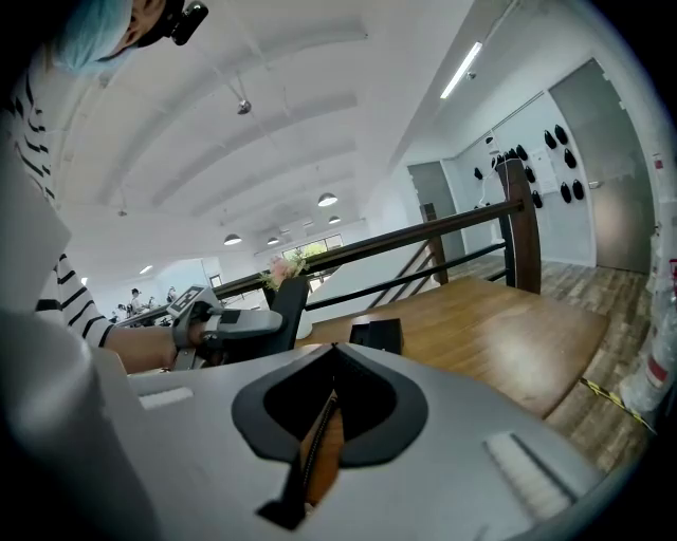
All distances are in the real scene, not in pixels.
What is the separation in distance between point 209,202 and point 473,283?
625.4cm

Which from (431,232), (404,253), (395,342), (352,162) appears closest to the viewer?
(395,342)

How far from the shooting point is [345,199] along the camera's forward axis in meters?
5.40

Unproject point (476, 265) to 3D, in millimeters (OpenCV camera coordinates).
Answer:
(3055, -54, 2774)

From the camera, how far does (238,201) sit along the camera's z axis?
15.339ft

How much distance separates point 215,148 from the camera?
2.58 m

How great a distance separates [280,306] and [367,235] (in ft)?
18.57

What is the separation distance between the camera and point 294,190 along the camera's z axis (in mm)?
5121

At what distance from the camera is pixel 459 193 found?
3170mm

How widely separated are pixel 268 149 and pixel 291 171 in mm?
1124

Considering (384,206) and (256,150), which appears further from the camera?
(384,206)

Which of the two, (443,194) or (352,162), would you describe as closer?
(443,194)

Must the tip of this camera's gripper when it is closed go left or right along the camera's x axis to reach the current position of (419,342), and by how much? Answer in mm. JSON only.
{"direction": "right", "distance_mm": 249}

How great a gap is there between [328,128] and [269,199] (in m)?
3.05

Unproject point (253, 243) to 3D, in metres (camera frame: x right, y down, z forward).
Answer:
(-2.969, -0.908, 5.460)

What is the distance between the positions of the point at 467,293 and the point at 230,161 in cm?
484.6

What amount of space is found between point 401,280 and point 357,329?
0.48 meters

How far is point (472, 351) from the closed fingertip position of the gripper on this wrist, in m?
0.42

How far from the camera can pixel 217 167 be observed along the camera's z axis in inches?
120.76

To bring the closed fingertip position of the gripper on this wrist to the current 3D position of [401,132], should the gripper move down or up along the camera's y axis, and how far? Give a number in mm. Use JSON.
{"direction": "up", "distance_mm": 2002}

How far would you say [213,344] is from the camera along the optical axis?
0.16 meters

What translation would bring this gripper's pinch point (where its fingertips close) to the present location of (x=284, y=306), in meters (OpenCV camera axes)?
(-0.058, -0.003, 0.091)

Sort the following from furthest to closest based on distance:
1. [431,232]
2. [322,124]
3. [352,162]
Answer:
[352,162] > [322,124] > [431,232]

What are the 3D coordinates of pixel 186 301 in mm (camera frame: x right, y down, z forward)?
(-207, 47, 175)

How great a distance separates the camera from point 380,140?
246.3 cm

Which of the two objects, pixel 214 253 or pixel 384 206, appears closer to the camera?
pixel 384 206

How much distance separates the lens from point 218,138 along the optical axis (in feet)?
7.85
